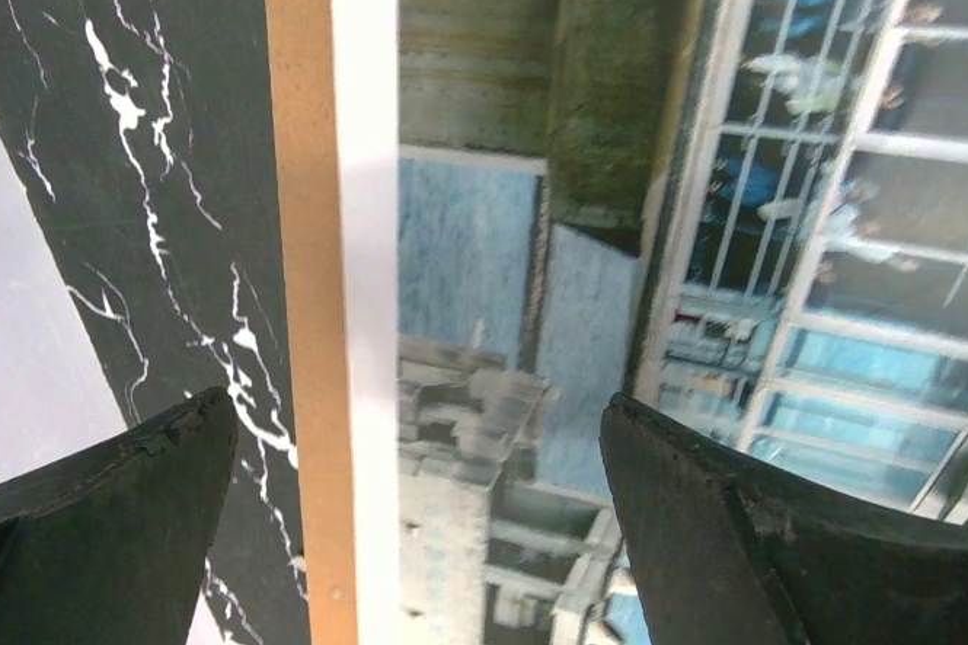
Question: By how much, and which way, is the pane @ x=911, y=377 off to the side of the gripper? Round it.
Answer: right by 10cm

